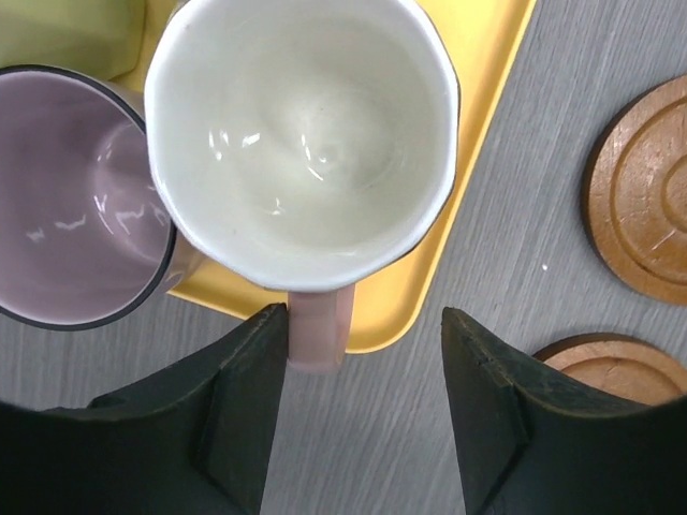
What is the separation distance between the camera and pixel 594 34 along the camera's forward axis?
20.4cm

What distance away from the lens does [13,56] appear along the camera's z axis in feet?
0.51

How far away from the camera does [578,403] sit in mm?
69

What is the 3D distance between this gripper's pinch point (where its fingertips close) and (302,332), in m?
0.02

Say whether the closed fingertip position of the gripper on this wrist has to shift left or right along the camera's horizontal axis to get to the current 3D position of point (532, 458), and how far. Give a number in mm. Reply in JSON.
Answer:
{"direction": "right", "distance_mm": 20}

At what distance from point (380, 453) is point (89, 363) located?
0.18 metres

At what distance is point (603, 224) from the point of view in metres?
0.21

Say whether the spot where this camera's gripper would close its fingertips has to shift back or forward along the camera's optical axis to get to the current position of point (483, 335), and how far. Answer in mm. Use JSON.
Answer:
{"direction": "back", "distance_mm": 37}

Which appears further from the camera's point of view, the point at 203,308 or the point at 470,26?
the point at 203,308

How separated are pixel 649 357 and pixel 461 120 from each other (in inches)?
5.97

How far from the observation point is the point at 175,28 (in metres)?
0.11

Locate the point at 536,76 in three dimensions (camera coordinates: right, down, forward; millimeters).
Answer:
(90, -84, 211)

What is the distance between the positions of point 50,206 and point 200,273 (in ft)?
0.24

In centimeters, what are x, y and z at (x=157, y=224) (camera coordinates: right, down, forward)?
(-9.5, -1.7, 24.4)

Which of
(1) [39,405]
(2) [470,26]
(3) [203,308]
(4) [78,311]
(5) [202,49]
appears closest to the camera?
(5) [202,49]

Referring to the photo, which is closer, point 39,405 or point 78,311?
point 78,311

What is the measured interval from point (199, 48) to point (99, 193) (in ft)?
0.53

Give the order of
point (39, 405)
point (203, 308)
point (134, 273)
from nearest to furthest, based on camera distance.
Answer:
point (134, 273)
point (203, 308)
point (39, 405)

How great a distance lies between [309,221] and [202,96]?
4.3 centimetres

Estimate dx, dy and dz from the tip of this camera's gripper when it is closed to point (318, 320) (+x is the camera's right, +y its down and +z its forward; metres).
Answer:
(-0.014, 0.001, -0.001)

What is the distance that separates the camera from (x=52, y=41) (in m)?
0.16

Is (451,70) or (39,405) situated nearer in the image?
(451,70)

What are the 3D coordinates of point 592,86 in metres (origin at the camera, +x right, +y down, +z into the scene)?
(0.116, -0.080, 0.209)

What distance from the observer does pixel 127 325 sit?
0.876 ft

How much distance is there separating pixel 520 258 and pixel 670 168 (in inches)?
3.10

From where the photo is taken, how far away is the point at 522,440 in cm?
6.9

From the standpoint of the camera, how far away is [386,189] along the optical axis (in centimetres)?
13.4
